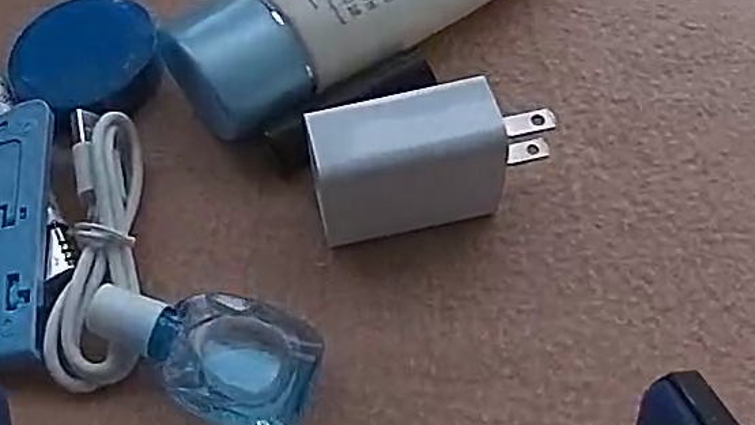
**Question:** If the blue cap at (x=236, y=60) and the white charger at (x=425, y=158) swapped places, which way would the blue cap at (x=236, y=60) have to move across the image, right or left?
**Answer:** right

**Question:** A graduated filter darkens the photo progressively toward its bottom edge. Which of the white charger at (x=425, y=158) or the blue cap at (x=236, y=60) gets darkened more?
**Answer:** the white charger

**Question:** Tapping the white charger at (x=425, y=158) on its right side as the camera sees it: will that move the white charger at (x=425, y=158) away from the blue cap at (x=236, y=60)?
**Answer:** no

